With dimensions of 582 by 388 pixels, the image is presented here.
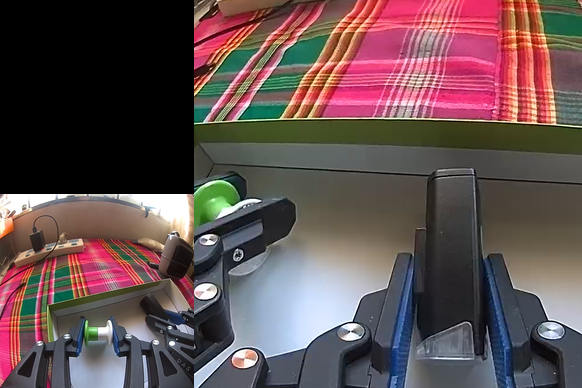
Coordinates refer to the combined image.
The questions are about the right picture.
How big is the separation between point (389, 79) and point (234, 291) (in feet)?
0.475

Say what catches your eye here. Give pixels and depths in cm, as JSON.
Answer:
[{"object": "spool", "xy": [210, 207], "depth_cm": 14.2}]

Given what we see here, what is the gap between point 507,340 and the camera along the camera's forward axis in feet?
0.235

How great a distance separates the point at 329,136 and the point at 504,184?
78 mm

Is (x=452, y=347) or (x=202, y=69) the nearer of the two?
(x=452, y=347)

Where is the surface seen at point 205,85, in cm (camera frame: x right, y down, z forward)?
(-16.0, -8.9, 26.3)

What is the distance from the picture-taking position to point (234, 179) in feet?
0.525

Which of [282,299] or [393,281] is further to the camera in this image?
[282,299]

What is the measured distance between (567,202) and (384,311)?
9.0cm

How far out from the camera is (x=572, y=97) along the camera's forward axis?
0.545ft

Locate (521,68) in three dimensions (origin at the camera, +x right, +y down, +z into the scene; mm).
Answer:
(77, -74, 187)

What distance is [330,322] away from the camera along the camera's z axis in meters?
0.130

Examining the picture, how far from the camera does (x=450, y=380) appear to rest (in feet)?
0.355

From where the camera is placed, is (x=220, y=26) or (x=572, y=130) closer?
(x=572, y=130)

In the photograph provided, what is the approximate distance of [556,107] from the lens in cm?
16.5

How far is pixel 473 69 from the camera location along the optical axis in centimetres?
19.4

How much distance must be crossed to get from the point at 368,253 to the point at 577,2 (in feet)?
0.837

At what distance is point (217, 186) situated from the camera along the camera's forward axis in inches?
5.73
